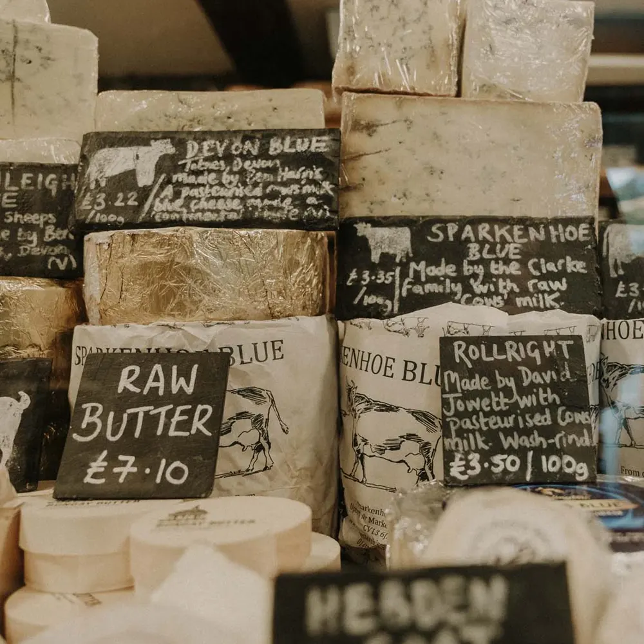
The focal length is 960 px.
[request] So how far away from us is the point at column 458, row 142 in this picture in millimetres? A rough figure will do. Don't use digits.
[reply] Seven hundred ninety-one millimetres.
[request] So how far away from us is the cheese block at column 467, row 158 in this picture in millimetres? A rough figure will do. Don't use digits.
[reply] Seven hundred ninety-one millimetres.
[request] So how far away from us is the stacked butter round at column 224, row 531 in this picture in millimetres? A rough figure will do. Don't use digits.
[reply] Five hundred fifty-eight millimetres.
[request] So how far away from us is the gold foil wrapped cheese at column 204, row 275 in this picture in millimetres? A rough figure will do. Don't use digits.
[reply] Seven hundred thirty-one millimetres.
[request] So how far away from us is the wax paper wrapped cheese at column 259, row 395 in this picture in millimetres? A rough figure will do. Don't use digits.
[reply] Seven hundred thirty-five millimetres.
